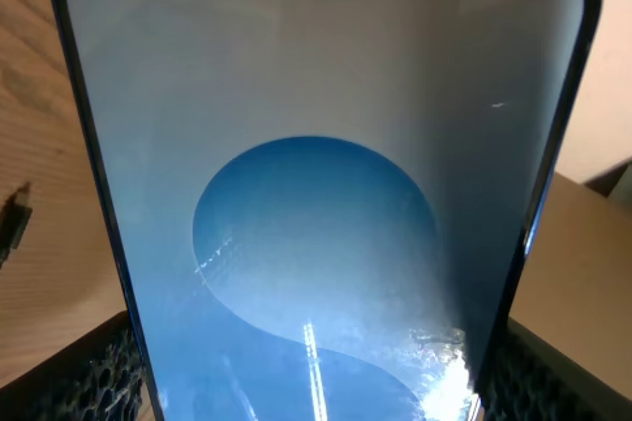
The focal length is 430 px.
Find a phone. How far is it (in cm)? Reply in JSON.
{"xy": [325, 94], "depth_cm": 6.4}
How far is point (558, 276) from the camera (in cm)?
83.8
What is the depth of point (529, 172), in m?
0.068
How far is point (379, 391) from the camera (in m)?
0.089
